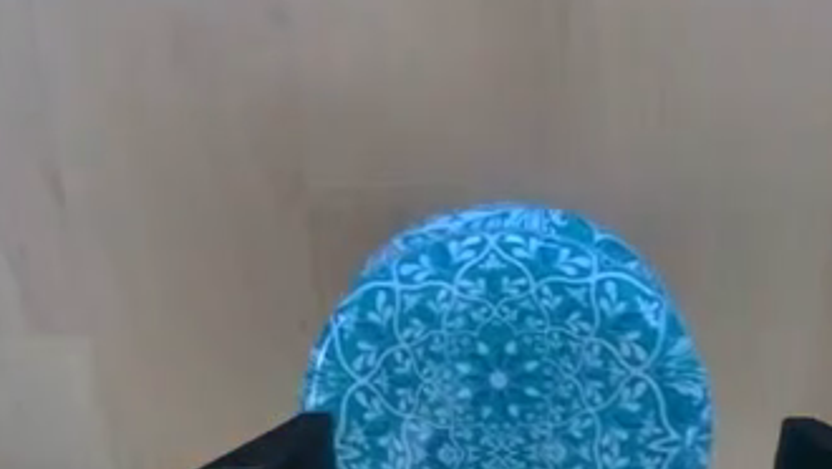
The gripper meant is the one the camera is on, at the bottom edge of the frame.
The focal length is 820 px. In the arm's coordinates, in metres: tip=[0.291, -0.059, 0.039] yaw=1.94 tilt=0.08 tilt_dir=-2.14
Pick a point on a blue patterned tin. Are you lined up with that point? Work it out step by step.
Blue patterned tin: at (508, 404)
Going straight down, the gripper lands at: (551, 446)
Error right in the picture ≈ -0.006 m
Error up in the picture ≈ 0.007 m
Picture right, in the arm's axes = (cos(yaw), sin(yaw)) = (cos(1.94), sin(1.94)) = (-0.361, 0.933)
Picture up, in the arm's axes = (-sin(yaw), cos(yaw)) = (-0.933, -0.361)
Move = error right × picture right + error up × picture up = -0.006 × (-0.361, 0.933) + 0.007 × (-0.933, -0.361) = (-0.004, -0.008) m
Goal = tip + move = (0.291, -0.059) + (-0.004, -0.008) = (0.287, -0.067) m
Length of the move = √((-0.004)² + (-0.008)²) = 0.009 m
Lined up (within 0.02 m)? 0.009 < 0.02, so yes
